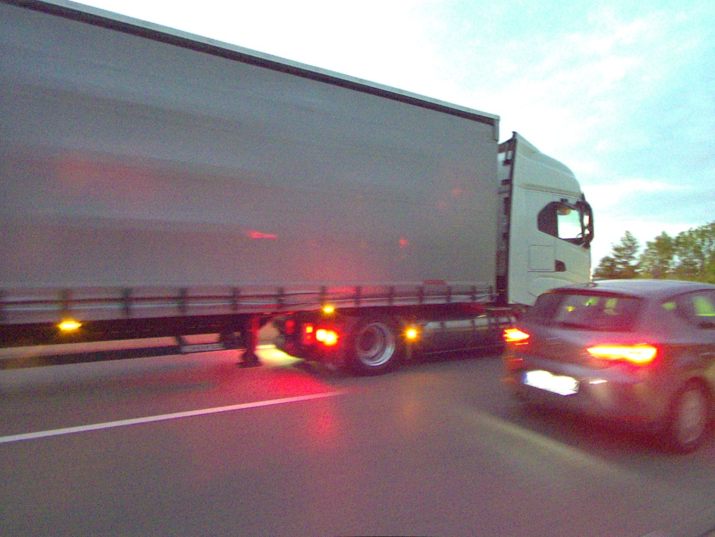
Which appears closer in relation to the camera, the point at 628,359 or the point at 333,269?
the point at 628,359

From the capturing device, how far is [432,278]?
277 inches

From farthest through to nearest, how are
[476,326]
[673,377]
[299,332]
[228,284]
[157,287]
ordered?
[299,332], [228,284], [157,287], [673,377], [476,326]

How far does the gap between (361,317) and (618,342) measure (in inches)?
144

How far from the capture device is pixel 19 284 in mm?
4437

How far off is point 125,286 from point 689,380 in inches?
213

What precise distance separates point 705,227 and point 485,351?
7925 cm

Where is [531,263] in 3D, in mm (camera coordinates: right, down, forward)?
(3138, -92, 7749)

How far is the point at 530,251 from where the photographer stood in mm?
7739

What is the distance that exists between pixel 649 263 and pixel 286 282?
65623 mm

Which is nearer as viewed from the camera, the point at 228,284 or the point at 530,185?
the point at 228,284

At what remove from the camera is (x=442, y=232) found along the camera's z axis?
6768mm

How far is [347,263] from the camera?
5.97 meters

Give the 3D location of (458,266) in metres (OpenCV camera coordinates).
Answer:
(1.62, -0.02, 6.95)

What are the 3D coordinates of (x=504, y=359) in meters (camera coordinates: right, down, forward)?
(0.92, 0.54, 2.70)

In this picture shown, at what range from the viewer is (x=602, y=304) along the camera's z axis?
331 centimetres

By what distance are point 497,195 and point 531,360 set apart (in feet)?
17.2

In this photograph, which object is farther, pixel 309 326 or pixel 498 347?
pixel 309 326

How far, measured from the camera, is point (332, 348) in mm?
5726

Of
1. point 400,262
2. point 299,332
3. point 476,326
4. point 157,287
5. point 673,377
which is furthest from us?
point 400,262

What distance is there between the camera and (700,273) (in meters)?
61.7

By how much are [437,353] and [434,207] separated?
4.76m

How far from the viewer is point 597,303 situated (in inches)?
130
